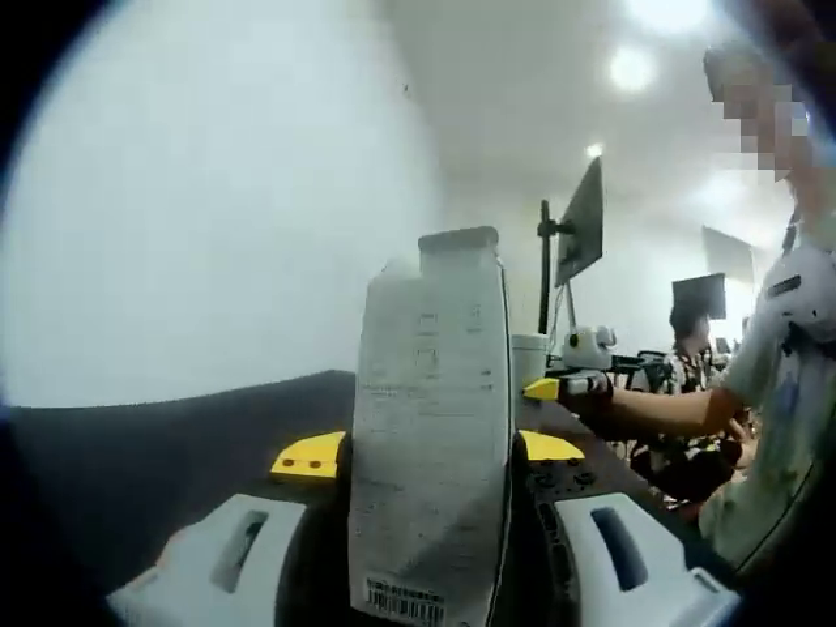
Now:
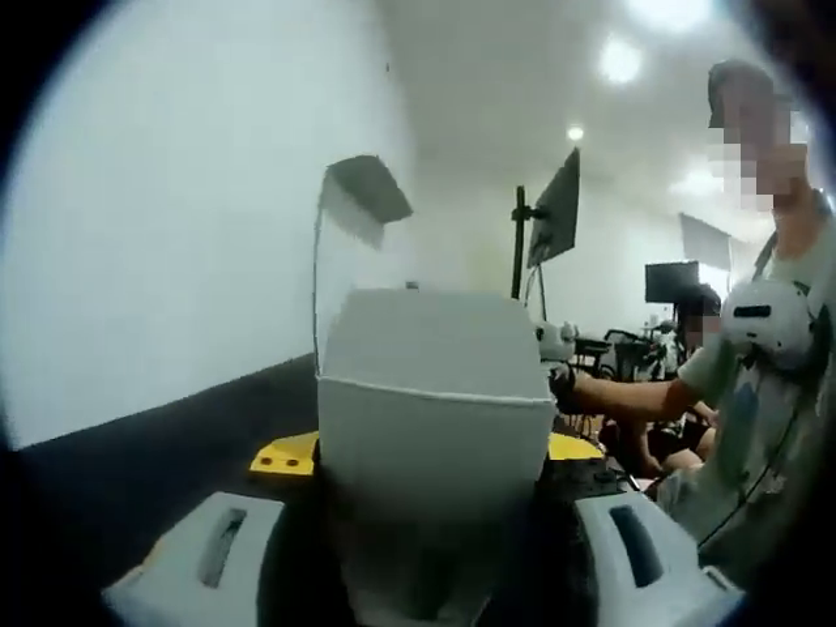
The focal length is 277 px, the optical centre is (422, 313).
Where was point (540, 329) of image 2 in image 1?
[574, 335]
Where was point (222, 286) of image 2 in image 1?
[242, 292]
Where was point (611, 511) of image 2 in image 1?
on the gripper
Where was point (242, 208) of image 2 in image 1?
[264, 217]
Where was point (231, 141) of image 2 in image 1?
[255, 150]
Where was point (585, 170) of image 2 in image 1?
[608, 182]
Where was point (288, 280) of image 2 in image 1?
[311, 294]
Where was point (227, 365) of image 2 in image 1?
[243, 373]
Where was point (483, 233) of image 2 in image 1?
[510, 257]
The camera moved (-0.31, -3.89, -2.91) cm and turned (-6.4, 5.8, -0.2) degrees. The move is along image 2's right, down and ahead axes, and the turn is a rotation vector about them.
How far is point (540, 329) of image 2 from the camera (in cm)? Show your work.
In image 1: (574, 335)
Lens distortion: too large to triangulate
Estimated depth: about 43.3 cm
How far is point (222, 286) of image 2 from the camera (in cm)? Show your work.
In image 1: (242, 292)
Lens distortion: too large to triangulate
Estimated depth: about 45.4 cm
